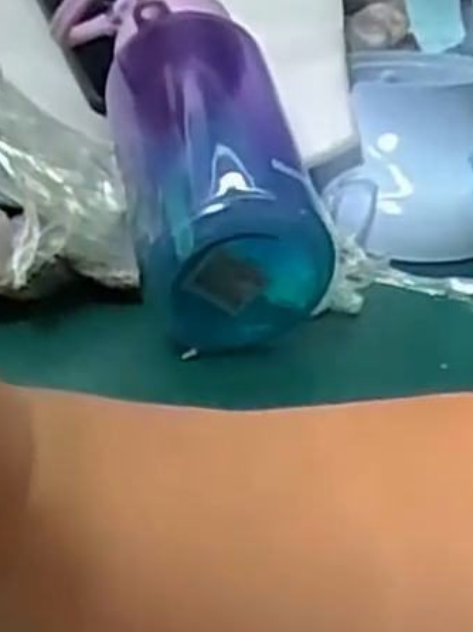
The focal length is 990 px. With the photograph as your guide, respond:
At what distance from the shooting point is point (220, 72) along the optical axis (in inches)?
21.57

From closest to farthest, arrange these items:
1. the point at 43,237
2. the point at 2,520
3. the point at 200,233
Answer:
the point at 2,520, the point at 200,233, the point at 43,237

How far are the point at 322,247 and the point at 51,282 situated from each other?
0.454 feet

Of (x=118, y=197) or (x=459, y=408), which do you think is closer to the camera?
(x=459, y=408)

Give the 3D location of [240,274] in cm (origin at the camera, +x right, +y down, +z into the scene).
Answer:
(0.1, -1.8, 44.7)

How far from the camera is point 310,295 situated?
1.565 ft

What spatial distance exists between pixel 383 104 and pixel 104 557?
1.463 feet

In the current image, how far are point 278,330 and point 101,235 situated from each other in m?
0.102

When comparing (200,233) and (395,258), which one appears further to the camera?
(395,258)

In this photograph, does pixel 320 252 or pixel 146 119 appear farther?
pixel 146 119

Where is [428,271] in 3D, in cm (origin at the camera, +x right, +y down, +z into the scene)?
(10.4, -2.3, 55.3)

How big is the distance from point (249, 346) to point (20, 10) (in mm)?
330

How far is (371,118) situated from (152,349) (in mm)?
189

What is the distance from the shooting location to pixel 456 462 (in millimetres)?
248

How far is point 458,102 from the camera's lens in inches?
22.46

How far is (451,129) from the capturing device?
1.843 feet

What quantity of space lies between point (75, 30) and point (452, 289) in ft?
0.797

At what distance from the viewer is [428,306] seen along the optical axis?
20.77 inches

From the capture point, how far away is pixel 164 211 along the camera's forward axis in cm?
48.7

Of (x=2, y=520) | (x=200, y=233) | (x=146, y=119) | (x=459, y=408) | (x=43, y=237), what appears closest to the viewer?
(x=2, y=520)

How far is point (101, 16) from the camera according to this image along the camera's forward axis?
546 millimetres

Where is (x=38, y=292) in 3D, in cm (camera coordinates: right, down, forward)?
(-9.9, -1.2, 49.6)

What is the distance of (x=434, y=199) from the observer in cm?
56.3
